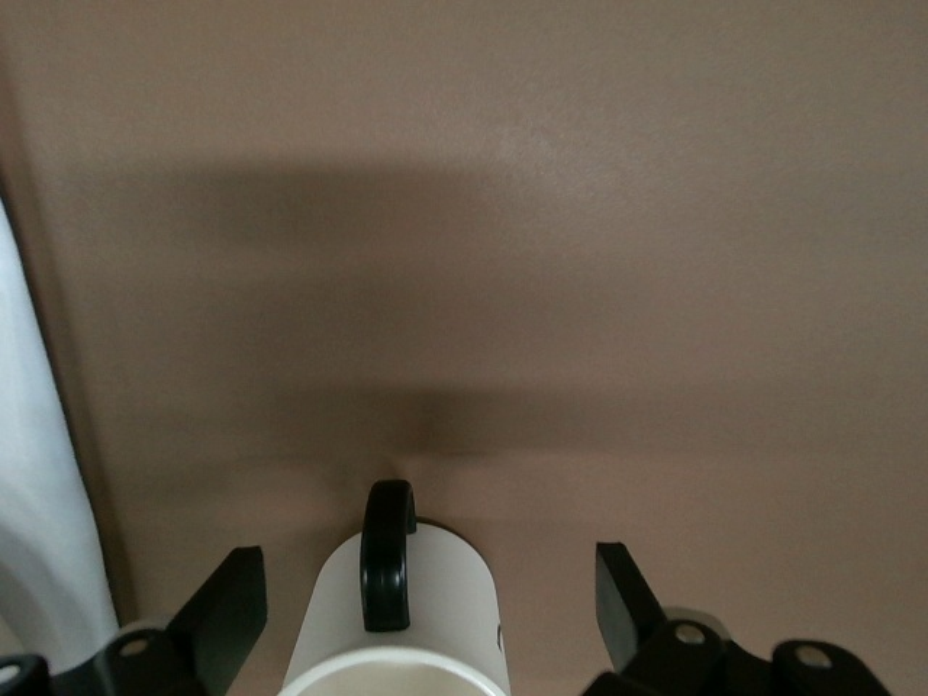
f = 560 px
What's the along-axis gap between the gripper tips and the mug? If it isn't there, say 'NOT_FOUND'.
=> 1.1 in
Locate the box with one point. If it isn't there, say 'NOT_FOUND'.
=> NOT_FOUND
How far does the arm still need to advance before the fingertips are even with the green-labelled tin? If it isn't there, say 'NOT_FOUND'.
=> NOT_FOUND
